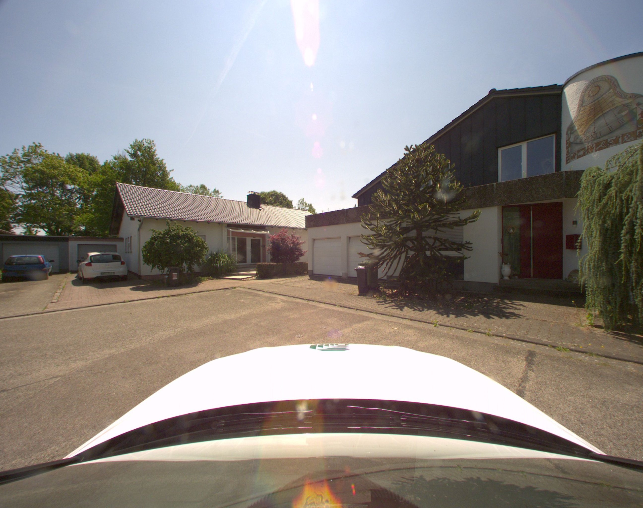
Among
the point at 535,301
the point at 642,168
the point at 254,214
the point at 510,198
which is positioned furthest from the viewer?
the point at 254,214

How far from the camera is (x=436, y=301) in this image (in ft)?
22.8

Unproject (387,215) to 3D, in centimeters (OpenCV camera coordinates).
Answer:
(223, -131, 871)

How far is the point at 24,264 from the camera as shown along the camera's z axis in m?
13.3

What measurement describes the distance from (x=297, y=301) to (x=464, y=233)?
21.0 feet

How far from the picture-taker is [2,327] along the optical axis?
518 centimetres

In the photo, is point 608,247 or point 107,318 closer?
point 608,247

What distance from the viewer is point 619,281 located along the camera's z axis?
426cm

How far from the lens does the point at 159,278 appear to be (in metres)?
14.3

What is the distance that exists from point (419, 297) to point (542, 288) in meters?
3.44

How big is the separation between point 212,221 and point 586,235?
1666 cm

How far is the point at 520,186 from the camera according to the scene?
24.4 feet

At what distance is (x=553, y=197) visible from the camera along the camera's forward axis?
6934 mm

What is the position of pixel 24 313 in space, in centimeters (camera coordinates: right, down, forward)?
(-813, 163, 649)

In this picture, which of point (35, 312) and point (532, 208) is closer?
point (35, 312)

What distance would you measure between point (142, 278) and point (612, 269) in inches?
716

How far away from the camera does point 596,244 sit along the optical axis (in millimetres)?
4225

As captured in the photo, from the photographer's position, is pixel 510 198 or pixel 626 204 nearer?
pixel 626 204

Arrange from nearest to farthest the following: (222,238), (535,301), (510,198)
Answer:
(535,301) → (510,198) → (222,238)

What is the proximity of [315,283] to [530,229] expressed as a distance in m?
8.22

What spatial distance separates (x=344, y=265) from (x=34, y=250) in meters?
22.0

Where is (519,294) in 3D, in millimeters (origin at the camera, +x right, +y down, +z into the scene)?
(5787, 1243, 7205)

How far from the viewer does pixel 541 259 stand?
803cm
